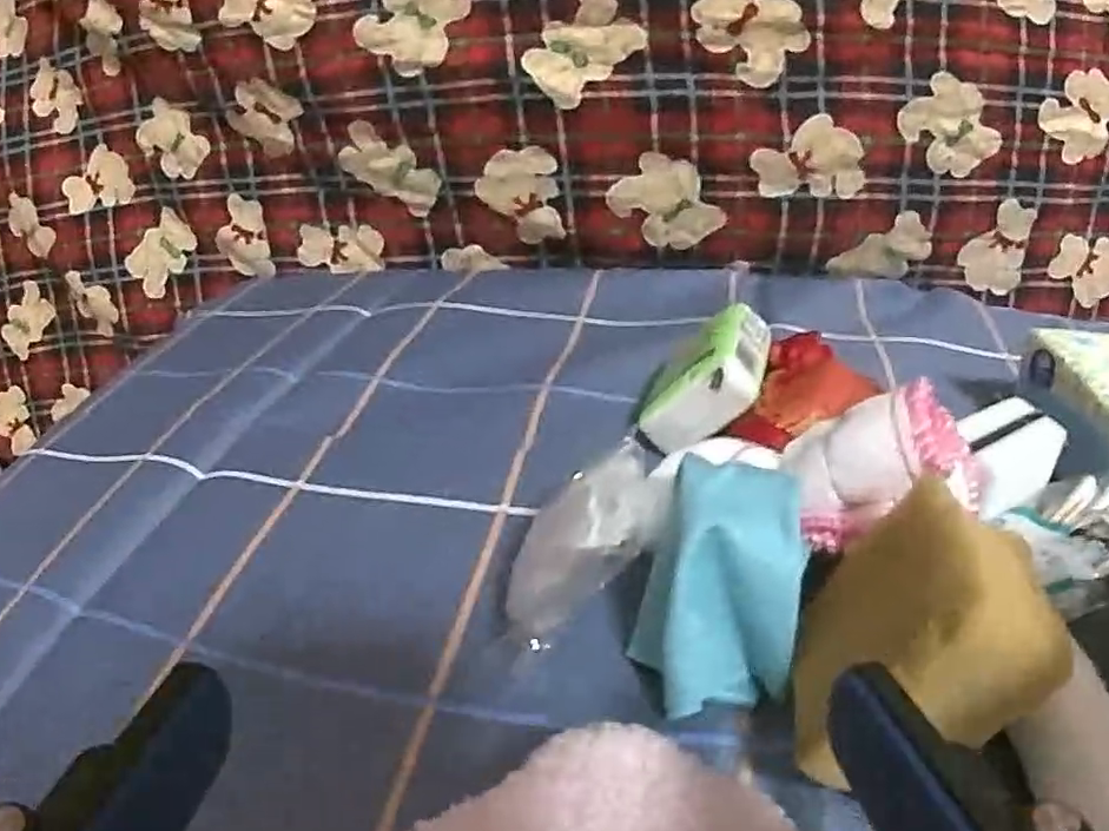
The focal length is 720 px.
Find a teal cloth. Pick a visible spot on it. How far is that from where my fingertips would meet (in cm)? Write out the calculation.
Where the fingertips would meet: pixel (526, 652), depth ≈ 13.1 cm
Teal cloth: pixel (714, 628), depth ≈ 18.6 cm
Forward = object depth − fingertip depth = 18.6 − 13.1 = 5.5 cm
Right of the fingertips ≈ 5.1 cm
Down from the fingertips ≈ 0.9 cm
Distance = √(forward² + right² + down²) = √(5.5² + 5.1² + 0.9²) = 7.6 cm
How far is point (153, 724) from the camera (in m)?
0.083
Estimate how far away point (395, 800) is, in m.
0.174
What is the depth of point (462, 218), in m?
0.493
